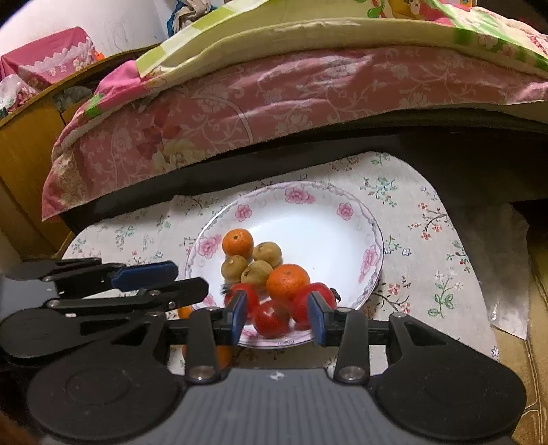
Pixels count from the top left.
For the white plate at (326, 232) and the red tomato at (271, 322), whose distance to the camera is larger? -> white plate
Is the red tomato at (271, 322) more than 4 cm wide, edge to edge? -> no
